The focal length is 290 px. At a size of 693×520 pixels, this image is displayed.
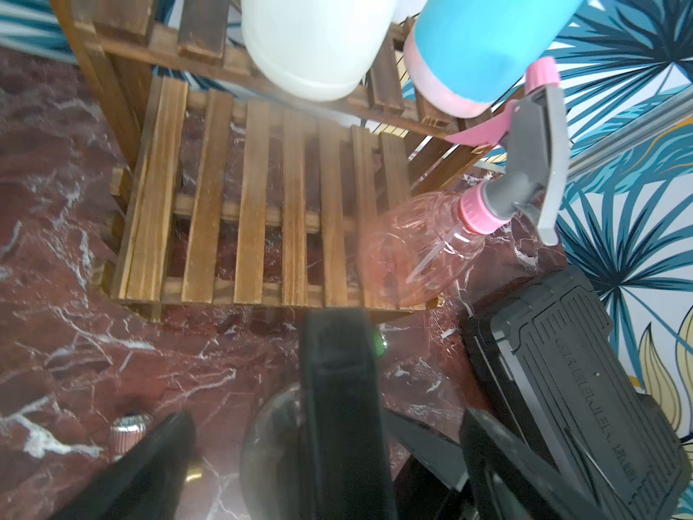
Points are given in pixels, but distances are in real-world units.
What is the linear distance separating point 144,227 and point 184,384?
0.643 ft

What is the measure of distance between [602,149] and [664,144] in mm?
92

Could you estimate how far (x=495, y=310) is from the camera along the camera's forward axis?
1.579 ft

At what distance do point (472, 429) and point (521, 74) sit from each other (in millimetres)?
217

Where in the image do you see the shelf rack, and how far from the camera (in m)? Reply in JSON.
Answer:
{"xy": [253, 202], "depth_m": 0.274}

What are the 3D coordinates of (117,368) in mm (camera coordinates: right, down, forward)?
(-262, 116, 314)

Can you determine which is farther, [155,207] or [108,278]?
[155,207]

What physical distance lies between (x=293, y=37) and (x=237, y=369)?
34.1 centimetres

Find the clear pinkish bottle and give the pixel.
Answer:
(418,252)

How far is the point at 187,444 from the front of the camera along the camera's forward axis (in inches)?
3.79

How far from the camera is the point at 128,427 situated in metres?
0.274

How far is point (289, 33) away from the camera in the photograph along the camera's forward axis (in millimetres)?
143

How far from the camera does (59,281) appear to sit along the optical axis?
1.029ft

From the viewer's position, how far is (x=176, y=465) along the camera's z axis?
0.087 m

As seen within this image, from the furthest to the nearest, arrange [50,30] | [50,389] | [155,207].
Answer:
[50,30] → [50,389] → [155,207]

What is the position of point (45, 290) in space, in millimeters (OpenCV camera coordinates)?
(-344, 33, 306)

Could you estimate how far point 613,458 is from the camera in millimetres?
464

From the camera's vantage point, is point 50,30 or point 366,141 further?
point 50,30

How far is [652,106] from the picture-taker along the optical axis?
1.994ft
